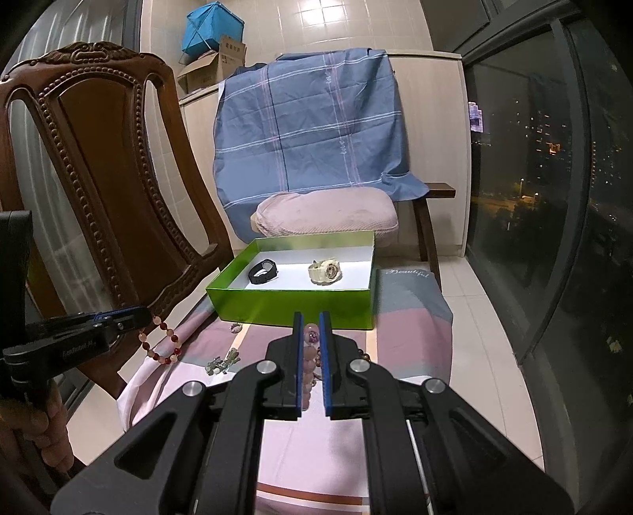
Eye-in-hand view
Does the surface at 427,341 appear closer to the camera than the surface at 286,364 in this picture?
no
how far away is the surface at 404,167 from the camera in this shot
[centimetres] No need to be exact.
104
Checking: how far is the surface at 277,260 from my camera right now? [centimetres] No need to be exact.
56
The surface at 285,301 — depth? [centimetres] No need to be exact.
35
The surface at 374,399 vs the surface at 357,77: is the first one nearer the camera?
yes
Compute the norm of the vector from the surface at 404,167 to the surface at 286,364. [centimetres] No need to be exact.
115
how far between the surface at 277,260 and the surface at 285,301
[centimetres] No need to be exact.
22
